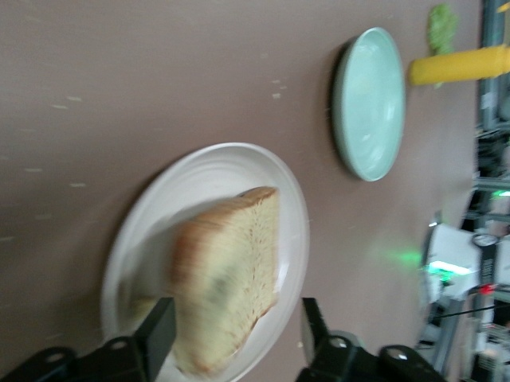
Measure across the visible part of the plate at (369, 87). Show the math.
True size ~ 19.5 cm
Edges: (368, 29), (368, 181)
Size in the image = 181 - 29 = 152 px
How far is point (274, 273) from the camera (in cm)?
29.8
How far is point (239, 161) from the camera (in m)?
0.265
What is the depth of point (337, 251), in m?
0.438
